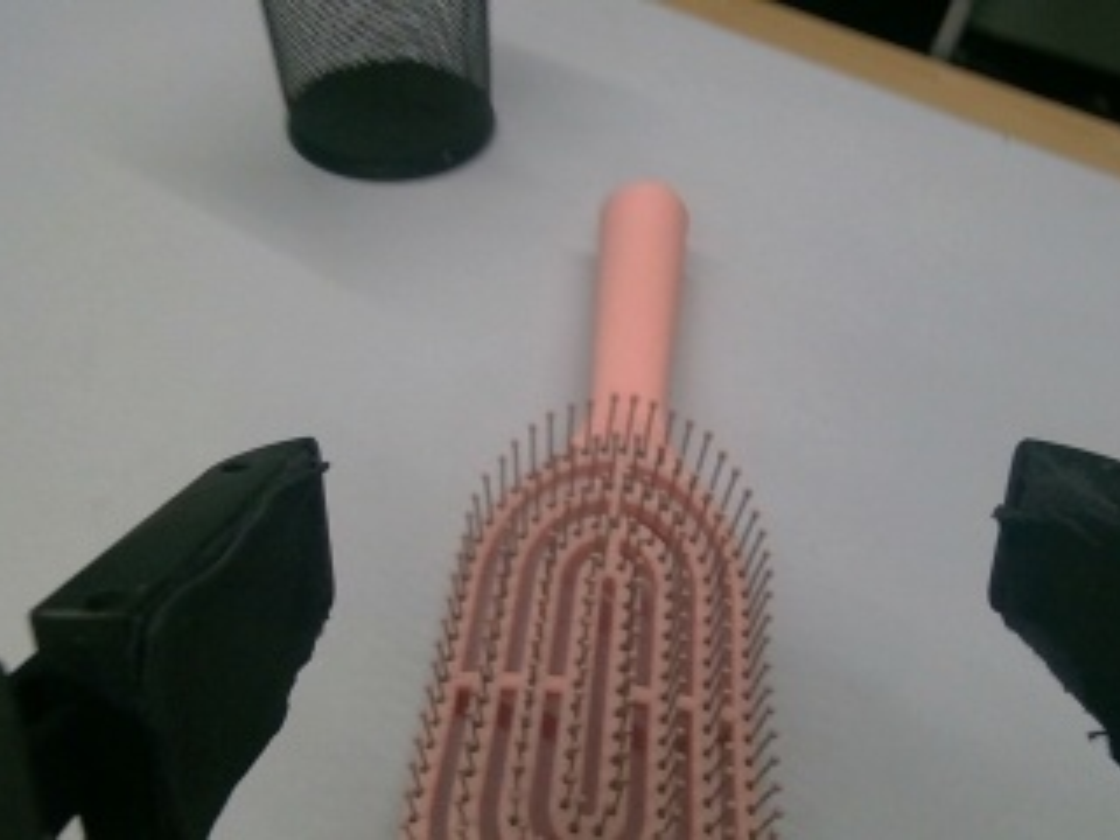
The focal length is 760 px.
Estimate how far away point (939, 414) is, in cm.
23.8
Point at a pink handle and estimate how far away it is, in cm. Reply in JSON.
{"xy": [642, 218], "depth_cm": 24.0}
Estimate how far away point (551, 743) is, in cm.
15.9
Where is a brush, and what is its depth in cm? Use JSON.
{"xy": [596, 736], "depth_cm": 16.0}
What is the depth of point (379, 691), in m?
0.171
